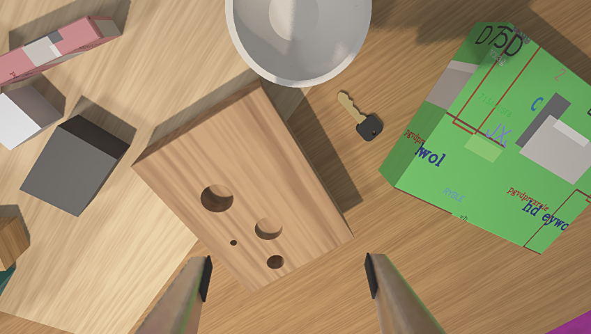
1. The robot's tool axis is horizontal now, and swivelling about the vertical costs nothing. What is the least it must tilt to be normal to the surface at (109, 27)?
0°
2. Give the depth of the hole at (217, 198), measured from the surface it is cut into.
14mm
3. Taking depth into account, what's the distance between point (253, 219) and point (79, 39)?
158mm
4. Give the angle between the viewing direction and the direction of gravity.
26°
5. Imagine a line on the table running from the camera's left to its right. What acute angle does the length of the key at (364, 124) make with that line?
47°
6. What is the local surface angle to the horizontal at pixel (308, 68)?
54°
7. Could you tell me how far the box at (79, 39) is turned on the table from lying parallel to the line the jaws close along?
22°
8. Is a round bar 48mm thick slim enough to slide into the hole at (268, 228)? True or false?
False
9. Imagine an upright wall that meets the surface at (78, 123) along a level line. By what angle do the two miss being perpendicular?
90°
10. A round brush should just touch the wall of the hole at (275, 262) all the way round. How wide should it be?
15mm
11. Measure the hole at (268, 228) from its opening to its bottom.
6mm
